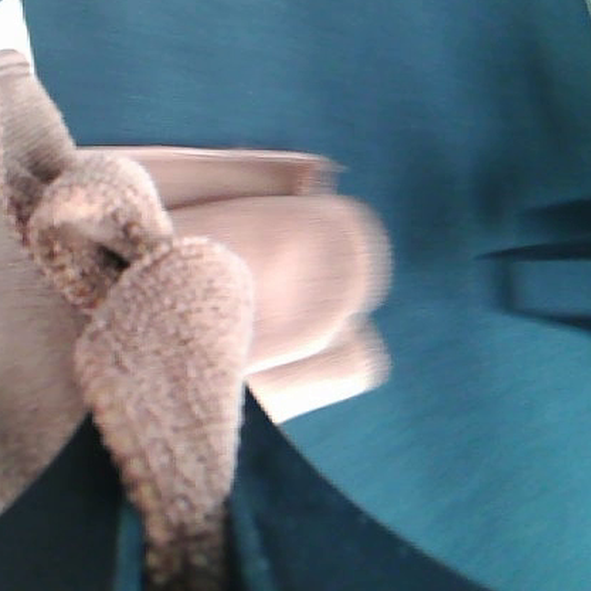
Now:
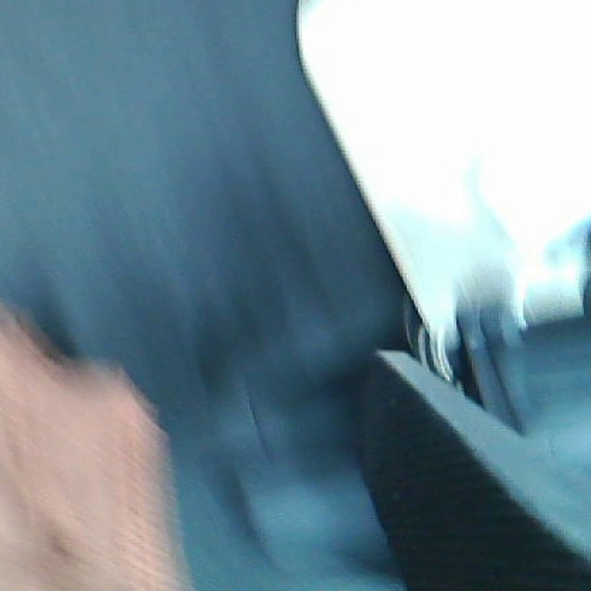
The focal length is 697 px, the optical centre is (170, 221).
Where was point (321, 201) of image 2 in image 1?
[546, 43]
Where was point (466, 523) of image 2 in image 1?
on the gripper
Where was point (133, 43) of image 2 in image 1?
out of view
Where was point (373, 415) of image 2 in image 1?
on the gripper
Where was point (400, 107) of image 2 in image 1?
out of view
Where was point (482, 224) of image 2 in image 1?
out of view
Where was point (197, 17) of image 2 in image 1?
out of view
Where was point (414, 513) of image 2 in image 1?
on the gripper
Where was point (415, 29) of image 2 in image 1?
out of view
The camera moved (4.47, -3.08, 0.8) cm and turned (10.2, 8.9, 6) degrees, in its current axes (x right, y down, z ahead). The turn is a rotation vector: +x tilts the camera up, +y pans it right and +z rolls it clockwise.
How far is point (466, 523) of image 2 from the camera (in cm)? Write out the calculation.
Same point in image 1: it moves with the camera, so can't triangulate
Estimated depth: about 8.6 cm
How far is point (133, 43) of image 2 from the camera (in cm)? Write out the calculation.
Same point in image 1: out of view, so can't triangulate
Estimated depth: about 36.1 cm
